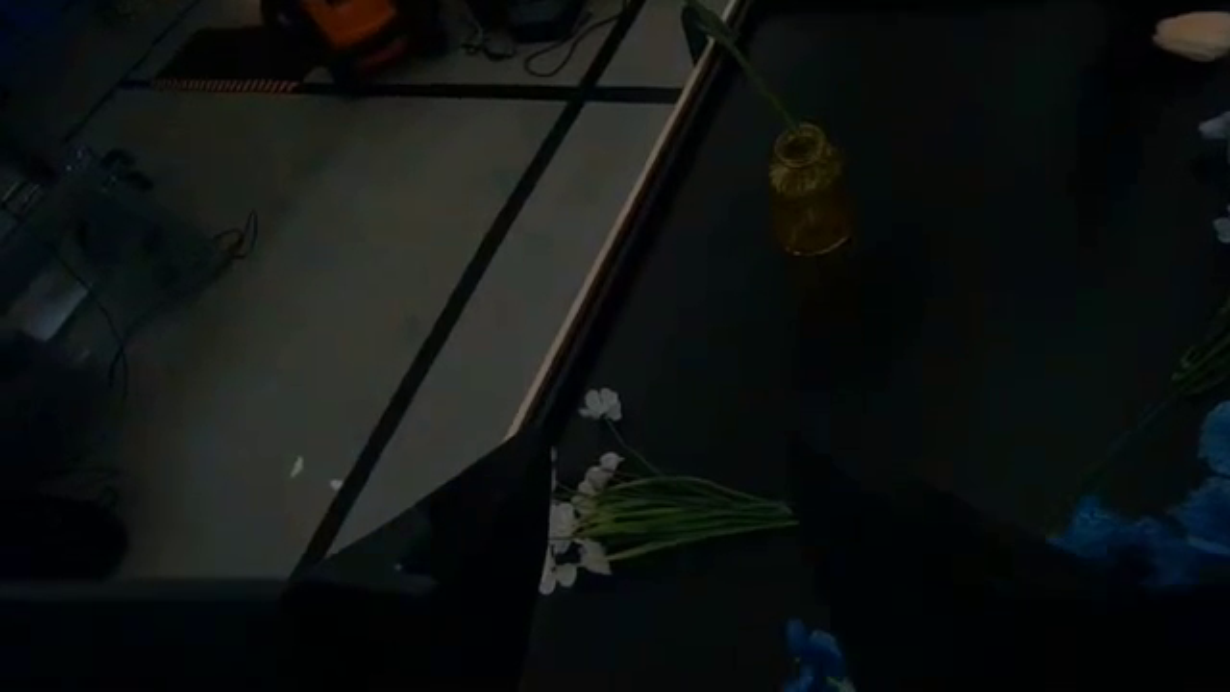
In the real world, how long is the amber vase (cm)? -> 10.0 cm.
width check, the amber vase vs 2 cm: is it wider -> Yes.
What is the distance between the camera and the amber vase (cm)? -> 45.8 cm.
